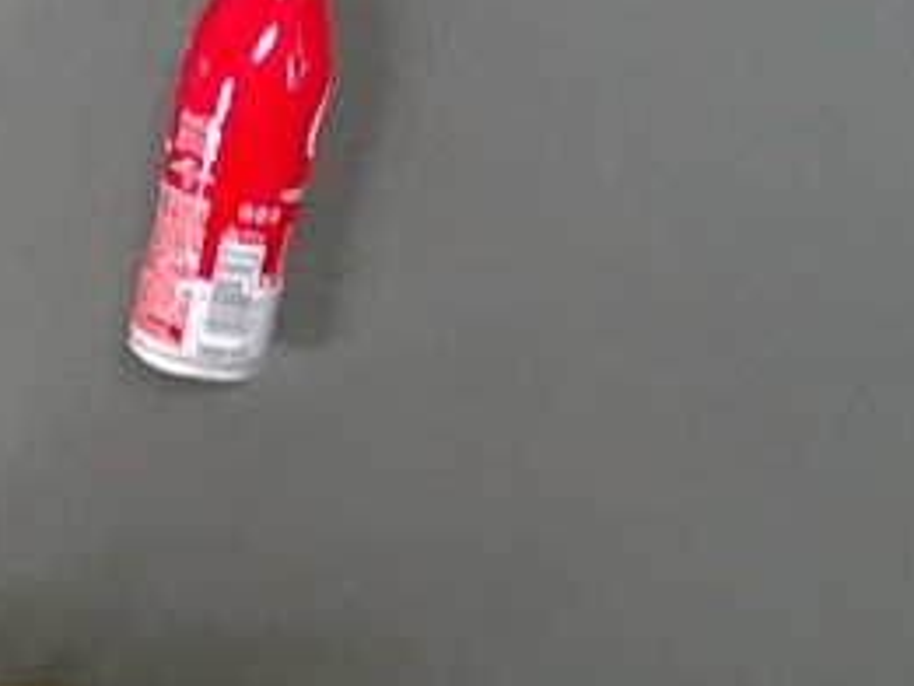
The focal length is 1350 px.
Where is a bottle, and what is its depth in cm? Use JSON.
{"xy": [257, 54], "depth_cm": 45.2}
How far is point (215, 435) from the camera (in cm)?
54.5
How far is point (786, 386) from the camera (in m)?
0.526
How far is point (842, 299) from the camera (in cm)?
51.4
